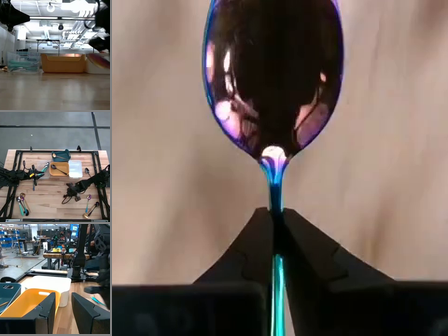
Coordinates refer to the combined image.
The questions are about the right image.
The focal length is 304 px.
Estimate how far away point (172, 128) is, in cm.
12.9
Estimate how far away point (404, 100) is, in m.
0.128
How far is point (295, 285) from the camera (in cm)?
8.0
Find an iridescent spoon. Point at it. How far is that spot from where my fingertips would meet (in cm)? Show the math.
Where the fingertips would meet: at (279, 219), depth ≈ 10.9 cm
Iridescent spoon: at (272, 79), depth ≈ 9.0 cm
Ahead = object depth - fingertip depth = 9.0 - 10.9 = -1.9 cm
Right of the fingertips ≈ -0.4 cm
Down from the fingertips ≈ -4.5 cm
Straight-line distance = √(ahead² + right² + down²) = √((-1.9)² + (-0.4)² + (-4.5)²) = 4.9 cm
